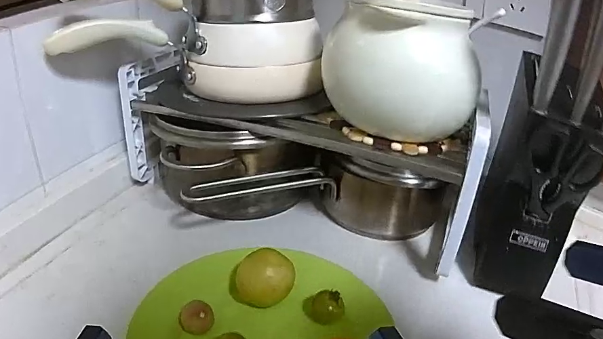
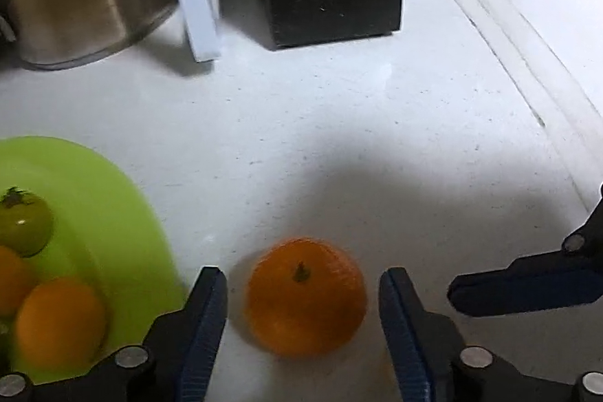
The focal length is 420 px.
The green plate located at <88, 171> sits 6.8 in from the camera.
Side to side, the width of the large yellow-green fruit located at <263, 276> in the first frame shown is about 2.0 in.
